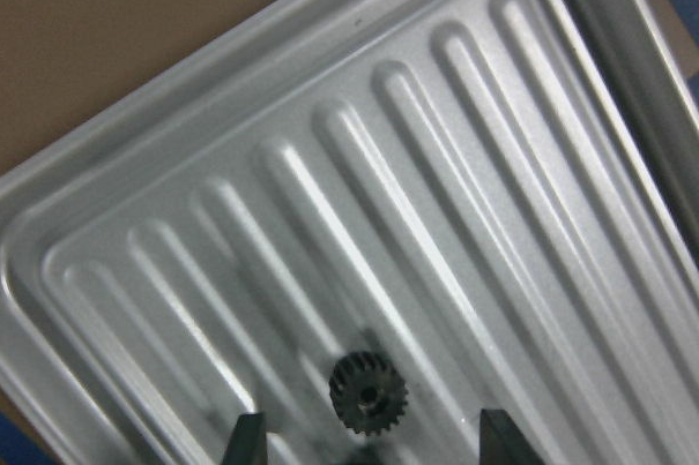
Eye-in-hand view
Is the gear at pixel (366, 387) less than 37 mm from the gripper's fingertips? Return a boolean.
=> true
